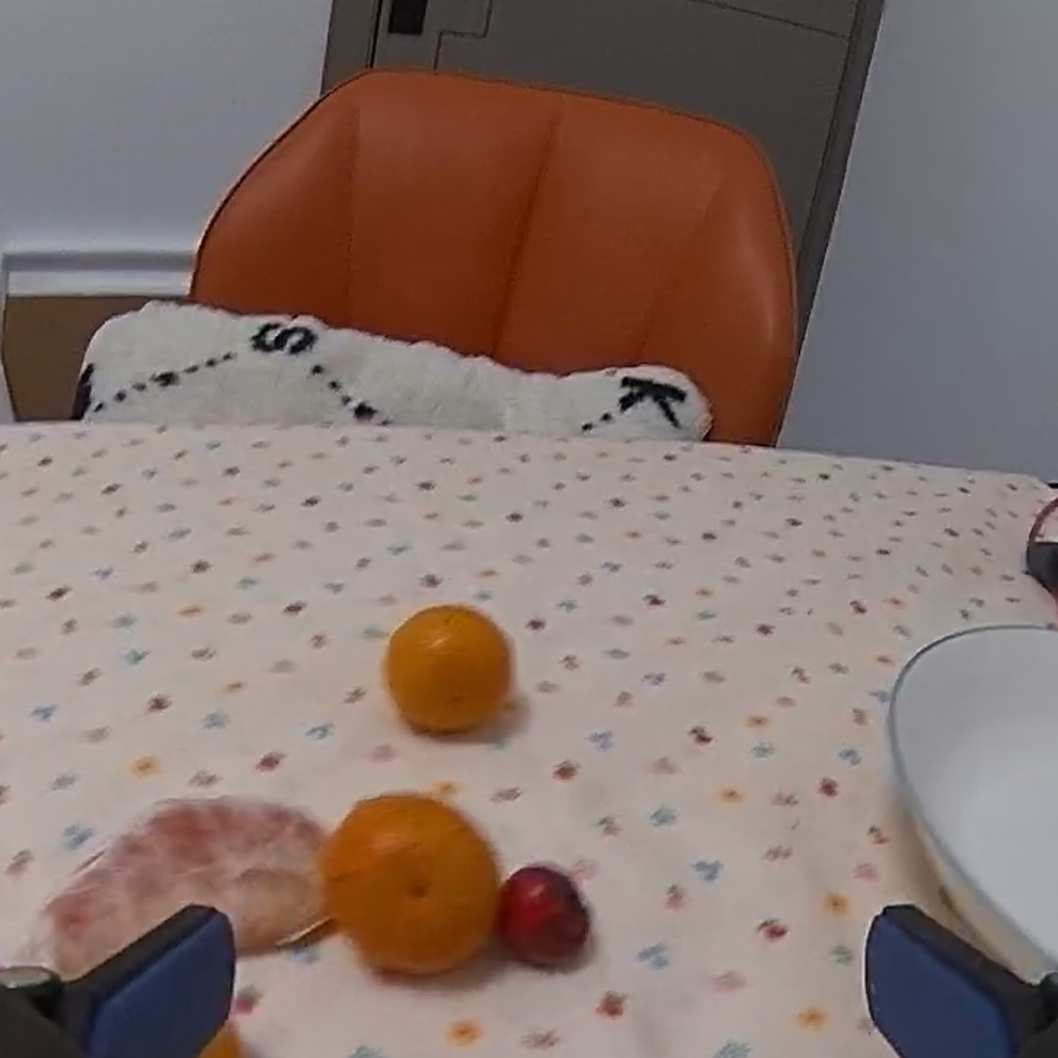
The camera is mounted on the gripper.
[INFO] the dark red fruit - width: 2.3 cm.
